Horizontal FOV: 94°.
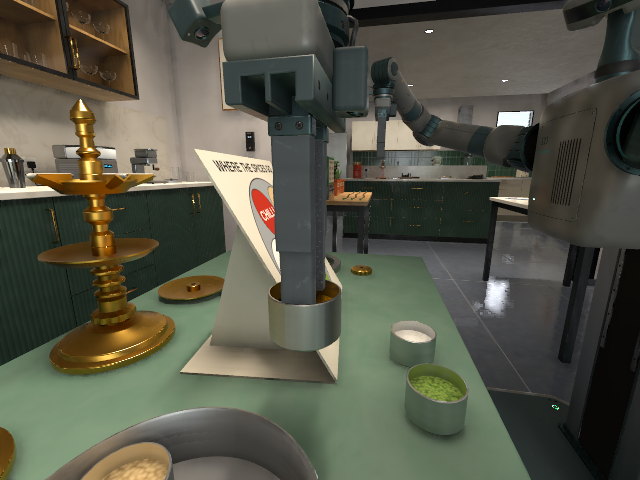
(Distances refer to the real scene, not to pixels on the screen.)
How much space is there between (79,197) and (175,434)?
1.799 m

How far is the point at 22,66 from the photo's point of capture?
154.0cm

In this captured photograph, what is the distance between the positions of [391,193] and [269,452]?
4314 mm

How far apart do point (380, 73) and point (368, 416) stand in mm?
954

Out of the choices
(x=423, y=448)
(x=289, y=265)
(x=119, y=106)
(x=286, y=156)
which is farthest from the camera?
(x=119, y=106)

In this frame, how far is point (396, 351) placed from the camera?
1.258 ft

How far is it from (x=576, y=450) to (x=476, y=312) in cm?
144.5

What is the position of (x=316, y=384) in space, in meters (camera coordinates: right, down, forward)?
(-0.004, 0.169, 0.347)

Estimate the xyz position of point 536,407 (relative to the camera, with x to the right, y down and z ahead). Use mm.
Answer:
(685, 530, 939)

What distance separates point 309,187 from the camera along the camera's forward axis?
0.185m

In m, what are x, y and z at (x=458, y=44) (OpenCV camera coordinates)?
(1.772, -2.501, 3.797)

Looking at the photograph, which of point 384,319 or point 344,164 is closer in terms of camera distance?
point 384,319

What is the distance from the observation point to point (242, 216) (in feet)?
1.085

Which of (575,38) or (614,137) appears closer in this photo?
(614,137)

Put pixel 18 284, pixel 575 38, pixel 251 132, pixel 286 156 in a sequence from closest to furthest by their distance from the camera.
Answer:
pixel 286 156
pixel 18 284
pixel 251 132
pixel 575 38

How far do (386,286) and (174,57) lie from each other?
3433 mm

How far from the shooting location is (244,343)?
414 millimetres

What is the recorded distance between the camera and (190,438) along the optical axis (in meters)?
0.248

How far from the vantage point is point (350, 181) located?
4.406m

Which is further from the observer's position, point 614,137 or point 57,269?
point 57,269

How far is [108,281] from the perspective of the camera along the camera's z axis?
0.400 meters

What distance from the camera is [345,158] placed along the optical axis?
646.9 cm

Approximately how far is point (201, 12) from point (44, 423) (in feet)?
1.302
